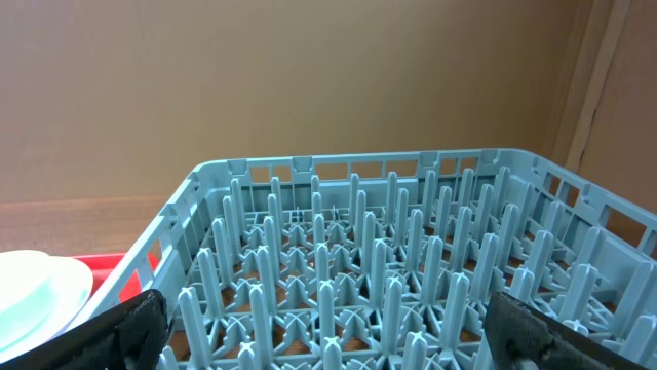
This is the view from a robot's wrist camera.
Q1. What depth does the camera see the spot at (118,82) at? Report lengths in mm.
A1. 530 millimetres

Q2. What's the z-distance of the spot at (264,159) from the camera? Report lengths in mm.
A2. 471 millimetres

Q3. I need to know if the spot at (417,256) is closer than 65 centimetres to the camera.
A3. yes

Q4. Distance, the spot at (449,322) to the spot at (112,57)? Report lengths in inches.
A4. 23.1 inches

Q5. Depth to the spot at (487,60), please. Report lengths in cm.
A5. 56.2 centimetres

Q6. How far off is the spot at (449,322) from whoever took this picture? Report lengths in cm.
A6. 27.5 centimetres

